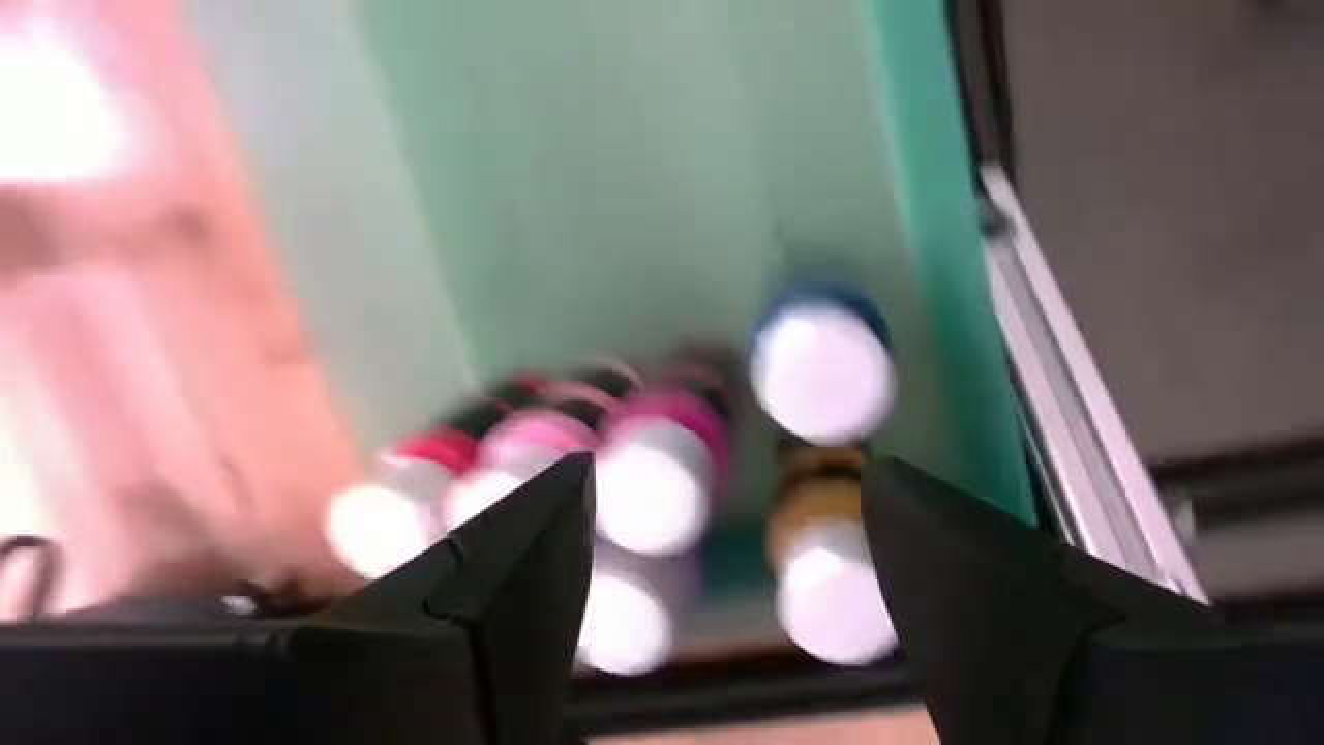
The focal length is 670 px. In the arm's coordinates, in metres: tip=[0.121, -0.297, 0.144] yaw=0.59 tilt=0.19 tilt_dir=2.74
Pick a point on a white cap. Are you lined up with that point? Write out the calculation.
White cap: pixel (820, 365)
Where the gripper would land: (737, 361)
Error right in the image ~ 0.018 m
Error up in the image ~ 0.016 m
Image right, in the arm's axes = (cos(yaw), sin(yaw)) = (cos(0.59), sin(0.59)) = (0.831, 0.556)
Image up, in the arm's axes = (-sin(yaw), cos(yaw)) = (-0.556, 0.831)
Move = error right * image right + error up * image up = 0.018 * (0.831, 0.556) + 0.016 * (-0.556, 0.831) = (0.006, 0.023) m
Goal = tip + move = (0.121, -0.297) + (0.006, 0.023) = (0.127, -0.274) m
Distance to move = sqrt(0.006**2 + 0.023**2) = 0.024 m
Lined up (within 0.02 m)? 0.024 >= 0.02, so no
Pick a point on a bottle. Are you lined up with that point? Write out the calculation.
Bottle: pixel (383, 516)
Where the gripper would land: (737, 361)
Error right in the image ~ -0.089 m
Error up in the image ~ -0.027 m
Image right, in the arm's axes = (cos(yaw), sin(yaw)) = (cos(0.59), sin(0.59)) = (0.831, 0.556)
Image up, in the arm's axes = (-sin(yaw), cos(yaw)) = (-0.556, 0.831)
Move = error right * image right + error up * image up = -0.089 * (0.831, 0.556) + (-0.027) * (-0.556, 0.831) = (-0.059, -0.072) m
Goal = tip + move = (0.121, -0.297) + (-0.059, -0.072) = (0.062, -0.369) m
Distance to move = sqrt((-0.059)**2 + (-0.072)**2) = 0.093 m
Lined up (within 0.02 m)? 0.093 >= 0.02, so no
